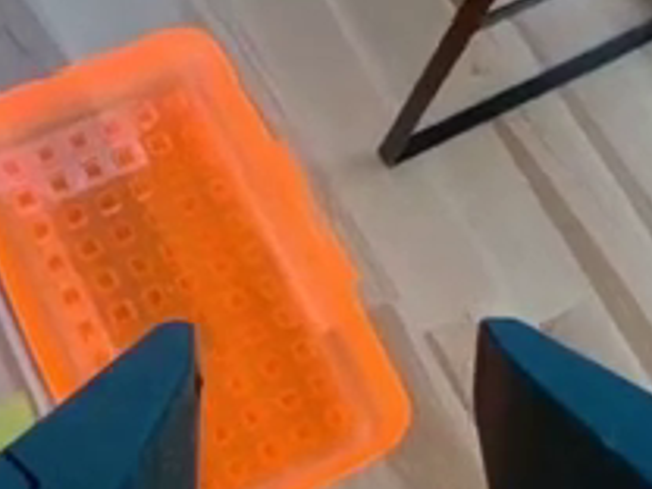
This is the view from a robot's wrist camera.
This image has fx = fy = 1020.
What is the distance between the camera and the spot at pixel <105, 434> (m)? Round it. roughly 0.08 m
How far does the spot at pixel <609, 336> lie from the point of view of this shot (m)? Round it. roughly 0.51 m
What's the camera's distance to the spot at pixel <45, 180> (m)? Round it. roughly 0.47 m
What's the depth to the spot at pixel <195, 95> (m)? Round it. roughly 0.50 m
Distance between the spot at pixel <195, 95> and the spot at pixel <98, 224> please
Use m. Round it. roughly 0.08 m
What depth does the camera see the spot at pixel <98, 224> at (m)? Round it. roughly 0.47 m
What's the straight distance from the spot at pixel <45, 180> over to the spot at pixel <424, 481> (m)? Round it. roughly 0.22 m
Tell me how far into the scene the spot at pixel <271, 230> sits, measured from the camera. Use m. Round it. roughly 0.49 m
